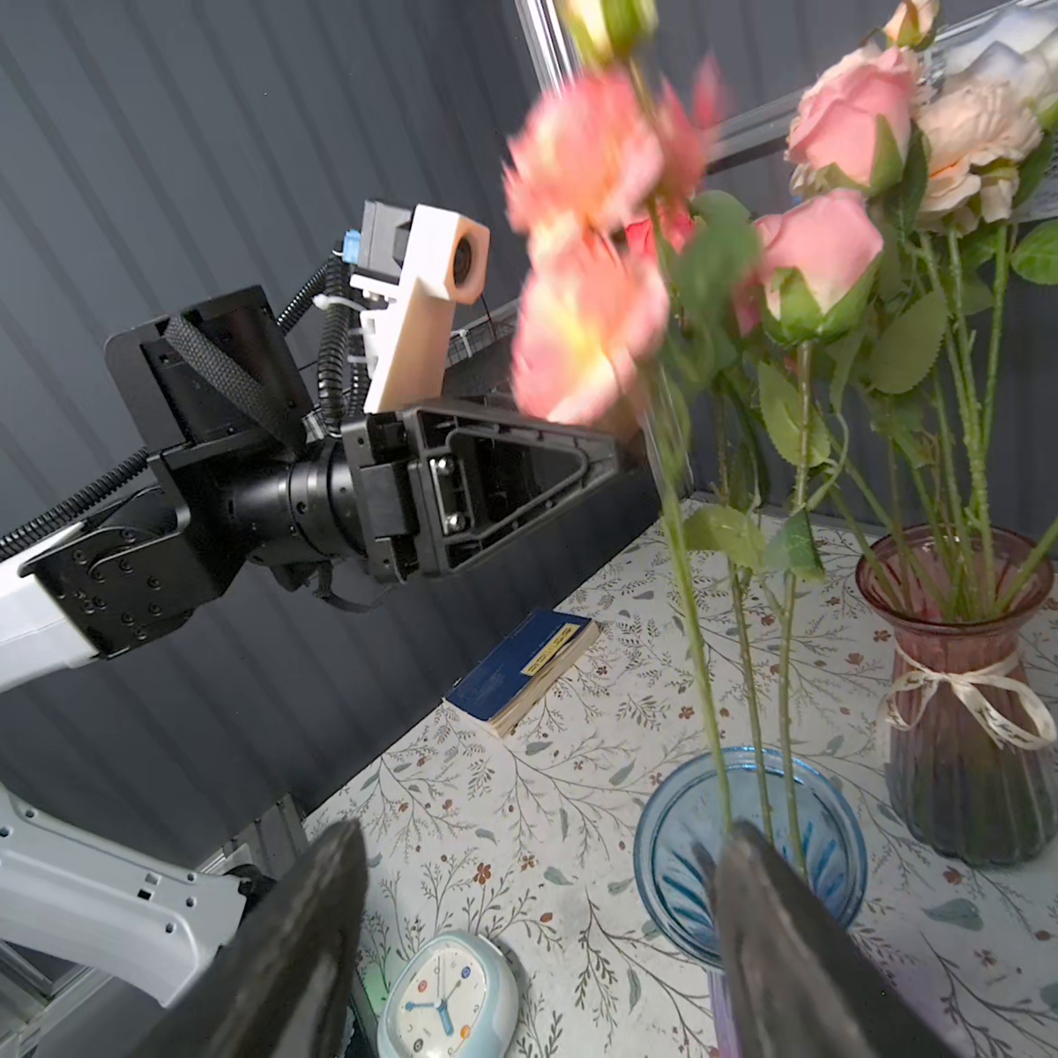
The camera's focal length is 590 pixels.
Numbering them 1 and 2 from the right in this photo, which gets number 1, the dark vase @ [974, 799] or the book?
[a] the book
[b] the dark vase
b
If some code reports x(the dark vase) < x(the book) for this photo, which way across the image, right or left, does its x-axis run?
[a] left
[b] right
a
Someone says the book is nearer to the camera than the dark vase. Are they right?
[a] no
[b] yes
a
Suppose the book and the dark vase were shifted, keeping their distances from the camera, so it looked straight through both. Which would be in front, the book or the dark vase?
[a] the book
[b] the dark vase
b
